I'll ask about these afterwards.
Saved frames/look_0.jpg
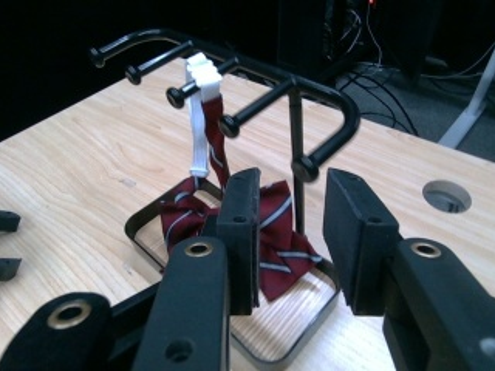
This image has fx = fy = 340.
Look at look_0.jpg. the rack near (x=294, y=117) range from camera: 199 mm
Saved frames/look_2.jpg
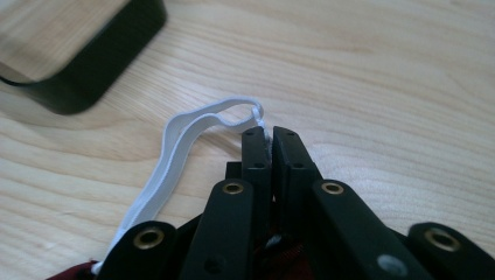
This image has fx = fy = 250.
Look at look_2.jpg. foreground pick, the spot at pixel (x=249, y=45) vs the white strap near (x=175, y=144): the white strap near (x=175, y=144)
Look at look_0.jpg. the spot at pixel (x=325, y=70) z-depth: 1710 mm
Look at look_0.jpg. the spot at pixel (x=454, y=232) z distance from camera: 322 mm
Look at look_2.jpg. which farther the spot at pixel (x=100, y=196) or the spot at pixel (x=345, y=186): the spot at pixel (x=100, y=196)
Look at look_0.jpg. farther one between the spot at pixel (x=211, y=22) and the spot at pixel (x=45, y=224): the spot at pixel (x=211, y=22)
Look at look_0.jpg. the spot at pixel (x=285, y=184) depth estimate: 267 mm
